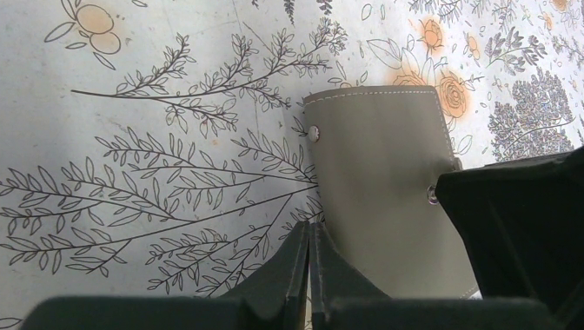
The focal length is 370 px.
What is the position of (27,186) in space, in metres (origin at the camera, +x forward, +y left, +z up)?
(0.107, 0.073, -0.006)

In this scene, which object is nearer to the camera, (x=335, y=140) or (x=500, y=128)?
(x=335, y=140)

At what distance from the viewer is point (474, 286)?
174 mm

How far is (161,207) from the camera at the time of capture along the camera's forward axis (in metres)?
0.125

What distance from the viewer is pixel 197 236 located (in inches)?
5.08

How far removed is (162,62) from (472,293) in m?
0.169

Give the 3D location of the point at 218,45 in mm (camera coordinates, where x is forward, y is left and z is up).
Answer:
(146, 28, 45)

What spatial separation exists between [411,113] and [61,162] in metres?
0.134

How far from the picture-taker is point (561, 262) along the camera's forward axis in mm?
99

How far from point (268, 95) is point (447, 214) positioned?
0.090 meters

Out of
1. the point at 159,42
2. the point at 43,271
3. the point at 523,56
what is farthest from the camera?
the point at 523,56

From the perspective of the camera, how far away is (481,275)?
0.129 meters

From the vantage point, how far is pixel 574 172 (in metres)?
0.086

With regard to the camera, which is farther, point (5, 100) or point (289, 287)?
point (5, 100)

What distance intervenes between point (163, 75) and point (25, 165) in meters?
0.050

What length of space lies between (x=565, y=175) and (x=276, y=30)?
0.120 meters

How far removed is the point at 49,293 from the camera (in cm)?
10.5

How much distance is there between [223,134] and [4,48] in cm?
6.6

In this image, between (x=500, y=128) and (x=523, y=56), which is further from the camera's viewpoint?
(x=523, y=56)

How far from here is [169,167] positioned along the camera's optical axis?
128 mm

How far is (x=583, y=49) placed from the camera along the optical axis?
37.3cm

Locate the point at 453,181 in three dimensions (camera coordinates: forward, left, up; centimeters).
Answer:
(14.2, -6.3, -0.6)

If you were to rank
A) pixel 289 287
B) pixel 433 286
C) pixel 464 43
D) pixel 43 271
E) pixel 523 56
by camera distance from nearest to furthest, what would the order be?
pixel 289 287
pixel 43 271
pixel 433 286
pixel 464 43
pixel 523 56
